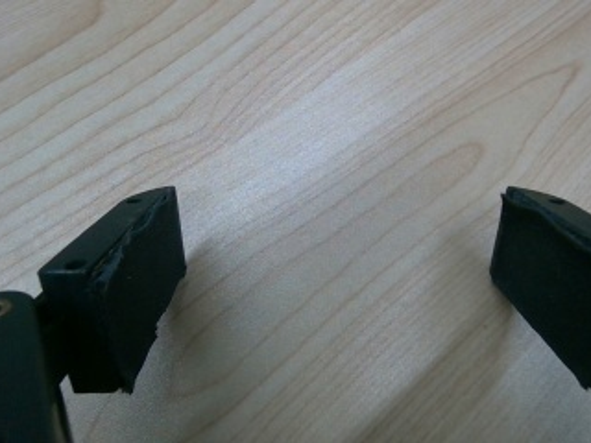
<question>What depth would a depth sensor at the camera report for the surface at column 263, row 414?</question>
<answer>89 millimetres</answer>
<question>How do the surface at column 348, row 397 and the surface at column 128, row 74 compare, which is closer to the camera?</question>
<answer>the surface at column 348, row 397</answer>
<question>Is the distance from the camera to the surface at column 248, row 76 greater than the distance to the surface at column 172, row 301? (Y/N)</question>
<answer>Y</answer>
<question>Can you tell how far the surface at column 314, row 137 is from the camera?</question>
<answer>118 millimetres</answer>
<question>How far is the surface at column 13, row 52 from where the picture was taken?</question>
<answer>135 millimetres</answer>
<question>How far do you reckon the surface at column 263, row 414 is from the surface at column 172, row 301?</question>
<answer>34 millimetres</answer>
